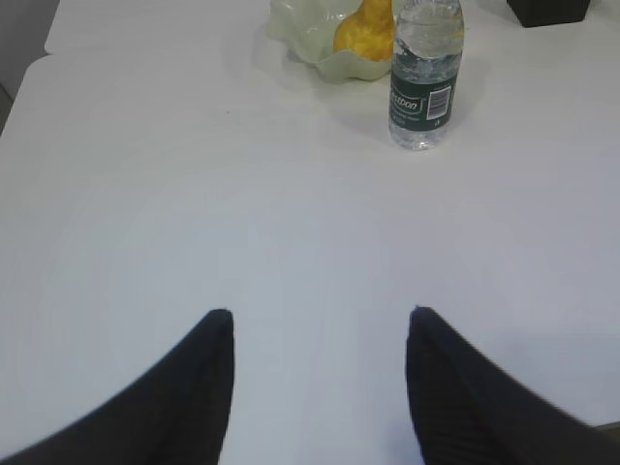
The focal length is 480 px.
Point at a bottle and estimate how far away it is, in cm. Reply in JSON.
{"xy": [422, 78], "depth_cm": 40.4}
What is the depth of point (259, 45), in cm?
61.8
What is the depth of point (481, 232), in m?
0.407
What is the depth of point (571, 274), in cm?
37.6
